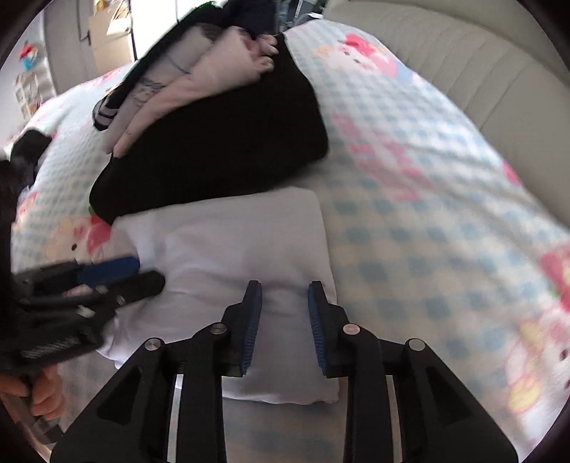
* **viewer distance to the point at x=179, y=272 (cm):** 13.4
* **the point at x=416, y=121 camera depth (cm):** 21.6
* **the point at x=240, y=190 range from camera (cm):** 18.2
* **the point at x=265, y=293 depth from viewpoint (cm):** 11.7
